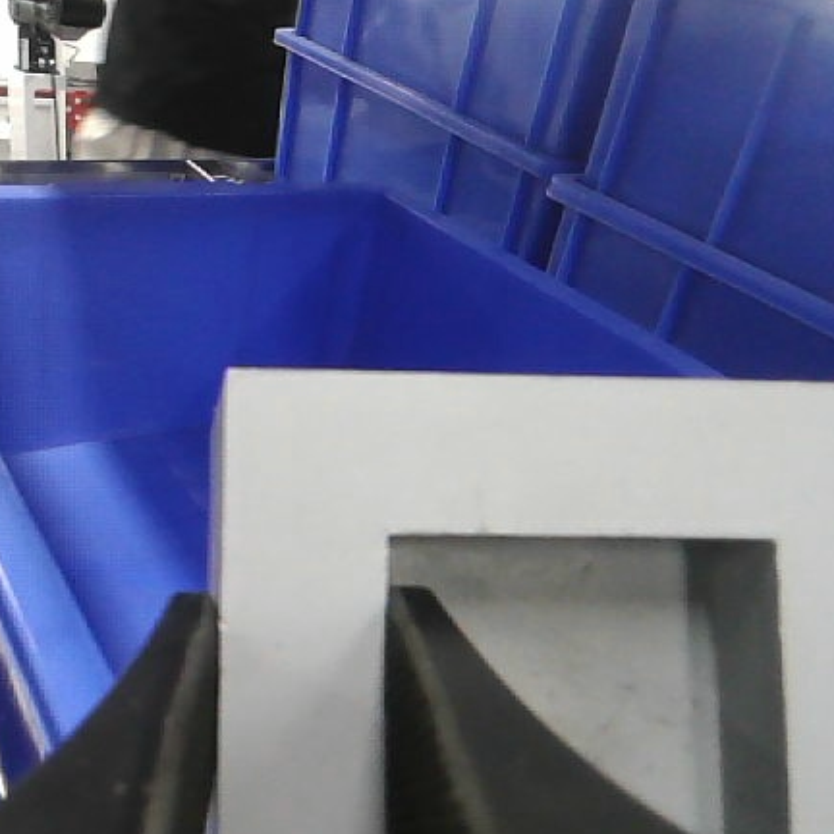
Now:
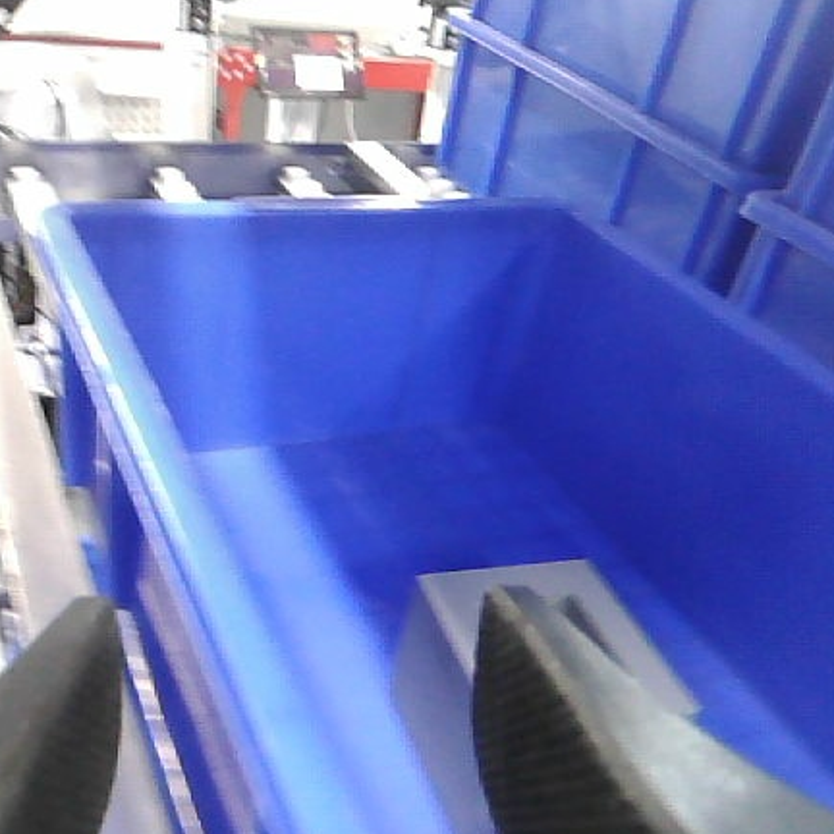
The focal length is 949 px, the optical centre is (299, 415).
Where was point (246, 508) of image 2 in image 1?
[80, 501]
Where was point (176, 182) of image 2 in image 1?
hidden
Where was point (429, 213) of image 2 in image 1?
[246, 196]
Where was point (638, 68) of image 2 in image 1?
[449, 73]
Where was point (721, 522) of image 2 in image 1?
hidden
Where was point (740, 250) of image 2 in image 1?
[552, 231]
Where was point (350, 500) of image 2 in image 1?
[189, 487]
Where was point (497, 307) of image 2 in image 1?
[324, 292]
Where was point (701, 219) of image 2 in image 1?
[516, 208]
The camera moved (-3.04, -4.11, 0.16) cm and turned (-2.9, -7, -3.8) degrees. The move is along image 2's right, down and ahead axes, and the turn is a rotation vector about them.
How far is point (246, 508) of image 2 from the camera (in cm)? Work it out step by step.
Same point in image 1: (80, 501)
Lens distortion: small
Corrected for the turn = (80, 501) rotated by (2.9, 7, 3.8) degrees = (196, 441)
Disparity in y = 441 - 508 = -67 px
Pixels from centre = 441 - 415 = 26 px
Depth = (focal length * move down - pixels from centre * move ahead) / disparity = (949 * (-4.11) - 26 * 0.16) / (-67) = (-3900.39 - 4.16) / (-67) = -3904.55 / (-67) = 58.3 cm
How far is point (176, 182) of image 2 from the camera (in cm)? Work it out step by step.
Same point in image 1: hidden, so can't triangulate
Estimated depth ~ 100.4 cm
